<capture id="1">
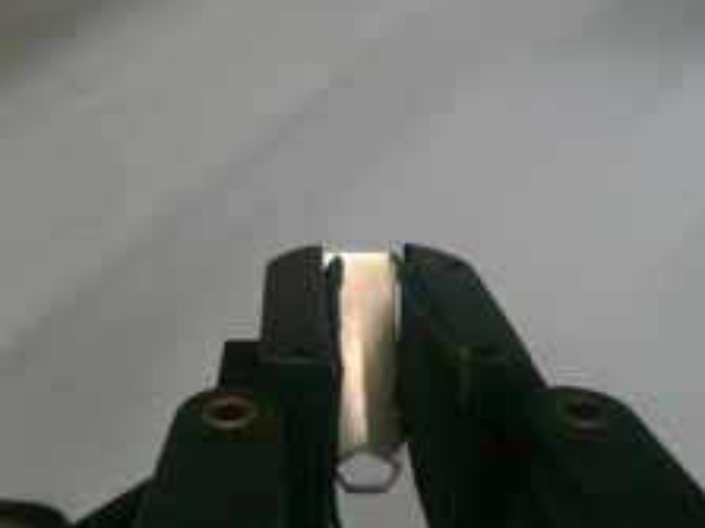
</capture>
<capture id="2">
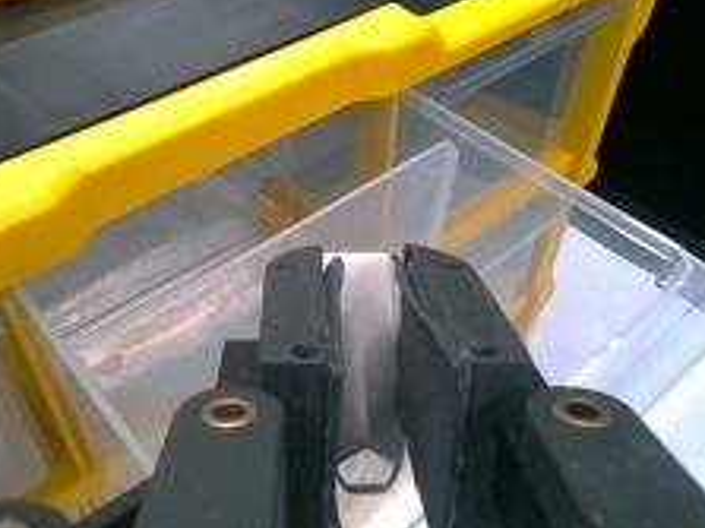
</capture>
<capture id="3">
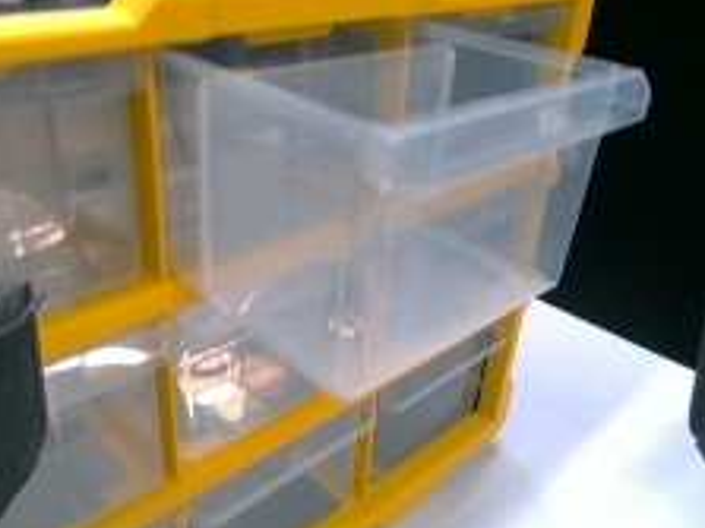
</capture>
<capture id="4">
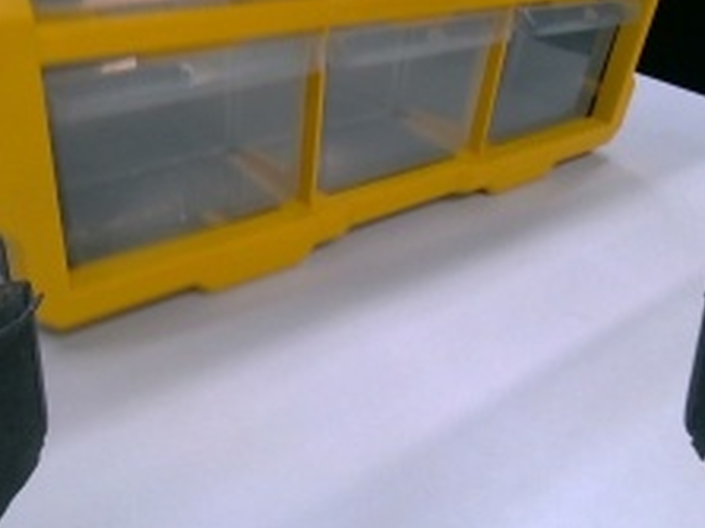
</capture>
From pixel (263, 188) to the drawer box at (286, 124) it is 0.030 meters.
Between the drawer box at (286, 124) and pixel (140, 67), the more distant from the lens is the drawer box at (286, 124).
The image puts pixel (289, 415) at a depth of 0.244 meters.
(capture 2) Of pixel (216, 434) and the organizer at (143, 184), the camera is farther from the organizer at (143, 184).
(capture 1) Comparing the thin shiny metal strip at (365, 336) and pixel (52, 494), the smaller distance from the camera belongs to the thin shiny metal strip at (365, 336).
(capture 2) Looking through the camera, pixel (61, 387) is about 0.148 meters away.
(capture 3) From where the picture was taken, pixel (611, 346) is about 0.618 meters away.
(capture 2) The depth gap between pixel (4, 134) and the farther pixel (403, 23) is 0.043 meters.
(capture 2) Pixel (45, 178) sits 0.131 meters from the camera.
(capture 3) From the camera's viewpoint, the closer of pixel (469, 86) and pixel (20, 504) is pixel (20, 504).
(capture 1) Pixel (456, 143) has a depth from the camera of 0.220 meters.
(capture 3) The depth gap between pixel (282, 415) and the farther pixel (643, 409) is 0.221 meters.
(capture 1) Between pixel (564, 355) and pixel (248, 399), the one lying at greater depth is pixel (564, 355).
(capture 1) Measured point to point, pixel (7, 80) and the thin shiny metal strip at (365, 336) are 0.165 meters apart.
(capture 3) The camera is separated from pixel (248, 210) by 0.195 meters.
